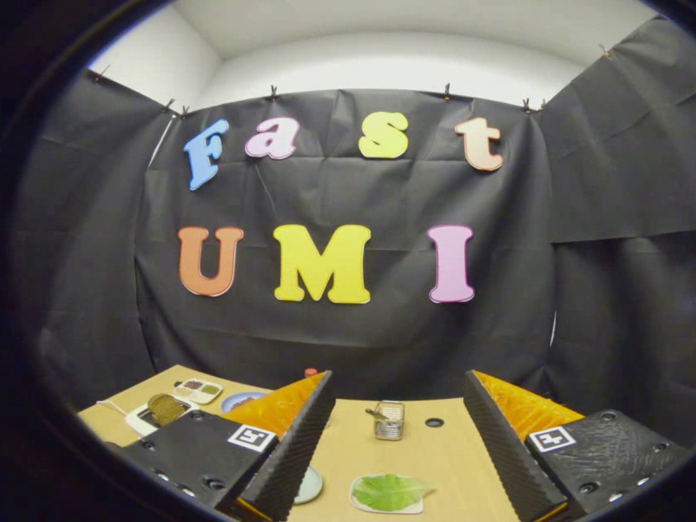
Q1. Can you tell me which is farther away, pixel (x=367, y=406) or the small metal toaster seen at (x=389, y=419)? Use a full sentence.
A1. Given pixel (x=367, y=406) and the small metal toaster seen at (x=389, y=419), the farther one from the lens is pixel (x=367, y=406).

Q2. How far does pixel (x=442, y=384) lie from the point of view of this shot? Tell me briefly.
A2. Measured from the camera, pixel (x=442, y=384) is 0.893 meters away.

Q3. What's the range from the camera to pixel (x=220, y=376)? Tell me briefly.
A3. Pixel (x=220, y=376) lies at roughly 0.959 meters from the camera.

Q4. Depth to pixel (x=326, y=195), please. Tell me briefly.
A4. The depth of pixel (x=326, y=195) is 0.977 meters.

